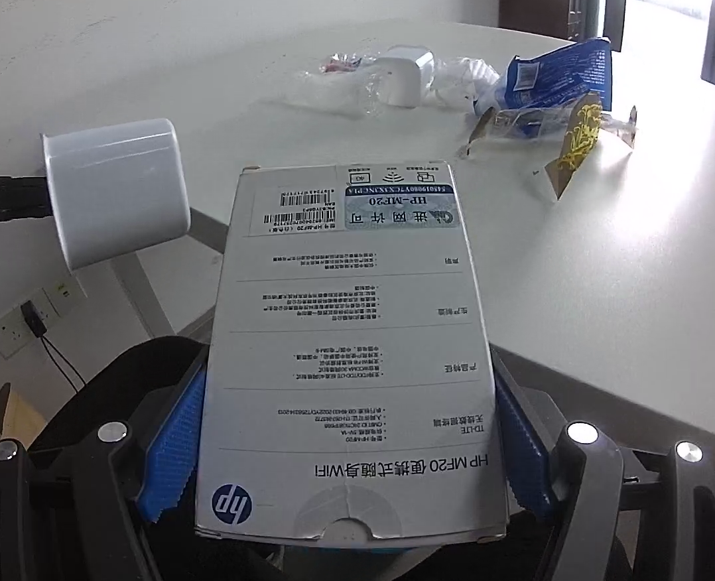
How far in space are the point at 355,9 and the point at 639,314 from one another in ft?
4.222

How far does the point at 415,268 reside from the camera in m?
0.109

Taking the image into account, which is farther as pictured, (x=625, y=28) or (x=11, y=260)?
(x=625, y=28)

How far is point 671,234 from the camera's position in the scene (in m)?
0.220

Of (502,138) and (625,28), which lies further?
(625,28)

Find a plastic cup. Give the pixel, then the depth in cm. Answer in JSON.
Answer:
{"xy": [405, 78], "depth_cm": 38.0}

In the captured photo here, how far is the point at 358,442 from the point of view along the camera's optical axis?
8.7 centimetres

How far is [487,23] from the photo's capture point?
189.3cm

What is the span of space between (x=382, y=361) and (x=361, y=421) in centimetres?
1.5

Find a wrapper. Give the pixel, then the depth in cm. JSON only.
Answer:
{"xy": [583, 143], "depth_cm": 23.1}

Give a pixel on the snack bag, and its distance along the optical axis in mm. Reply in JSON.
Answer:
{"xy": [556, 78], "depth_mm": 320}

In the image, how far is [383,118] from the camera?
1.238 feet

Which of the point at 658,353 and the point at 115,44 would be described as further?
the point at 115,44

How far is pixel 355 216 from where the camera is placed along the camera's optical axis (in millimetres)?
118

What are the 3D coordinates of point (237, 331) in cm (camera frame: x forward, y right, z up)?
(10.2, -3.1, -1.1)

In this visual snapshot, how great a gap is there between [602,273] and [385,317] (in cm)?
16.3

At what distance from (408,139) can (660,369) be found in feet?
0.887

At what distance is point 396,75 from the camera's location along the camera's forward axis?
382mm

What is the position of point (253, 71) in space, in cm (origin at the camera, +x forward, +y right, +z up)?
(59.4, -17.5, 36.2)

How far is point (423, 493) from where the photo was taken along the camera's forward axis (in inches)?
3.17

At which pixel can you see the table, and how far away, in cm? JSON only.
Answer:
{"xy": [649, 309], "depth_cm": 17.5}
